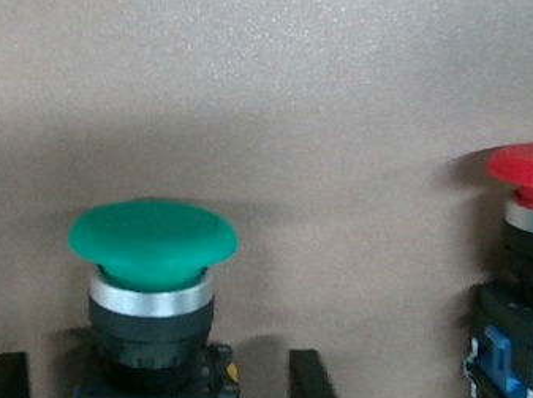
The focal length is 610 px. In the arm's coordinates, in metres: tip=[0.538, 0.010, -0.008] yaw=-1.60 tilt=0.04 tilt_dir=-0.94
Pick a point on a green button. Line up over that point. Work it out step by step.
Green button: at (151, 341)
Going straight down, the gripper lands at: (157, 375)
Gap right in the picture ~ -0.001 m
Gap up in the picture ~ 0.022 m
Picture right, in the arm's axes = (cos(yaw), sin(yaw)) = (cos(-1.60), sin(-1.60)) = (-0.029, -1.000)
Picture up, in the arm's axes = (-sin(yaw), cos(yaw)) = (1.000, -0.029)
Move = gap right * picture right + gap up * picture up = -0.001 * (-0.029, -1.000) + 0.022 * (1.000, -0.029) = (0.022, 0.000) m
Target = tip + move = (0.538, 0.010) + (0.022, 0.000) = (0.560, 0.010) m
Length of the move = sqrt(0.022**2 + 0.000**2) = 0.022 m
Lined up before moving (within 0.02 m)? 0.022 >= 0.02, so no
